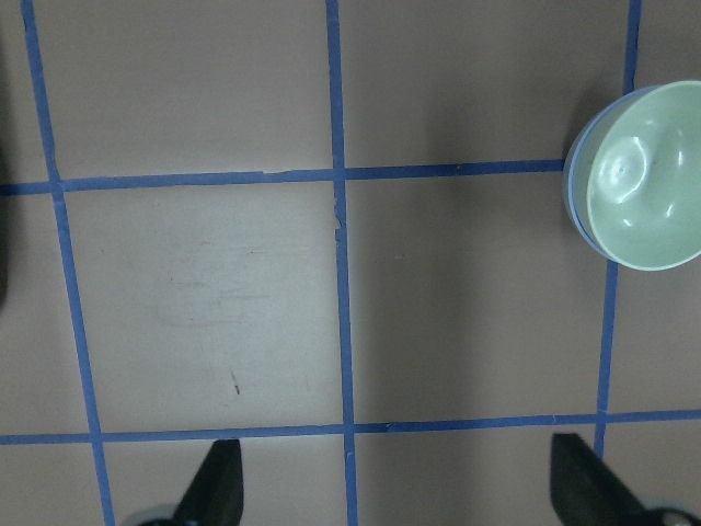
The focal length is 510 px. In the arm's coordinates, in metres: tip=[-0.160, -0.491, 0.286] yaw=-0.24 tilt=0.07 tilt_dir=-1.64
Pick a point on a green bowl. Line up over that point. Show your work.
Green bowl: pixel (646, 180)
Where the gripper would land: (365, 270)
Offset right in the picture ~ 0.236 m
Offset up in the picture ~ 0.074 m
Picture right, in the arm's axes = (cos(yaw), sin(yaw)) = (cos(-0.24), sin(-0.24)) = (0.971, -0.238)
Picture up, in the arm's axes = (-sin(yaw), cos(yaw)) = (0.238, 0.971)
Move = offset right * picture right + offset up * picture up = 0.236 * (0.971, -0.238) + 0.074 * (0.238, 0.971) = (0.247, 0.016) m
Target = tip + move = (-0.160, -0.491) + (0.247, 0.016) = (0.087, -0.475) m
Length of the move = sqrt(0.247**2 + 0.016**2) = 0.248 m
Lined up already (within 0.02 m)? 0.248 >= 0.02, so no
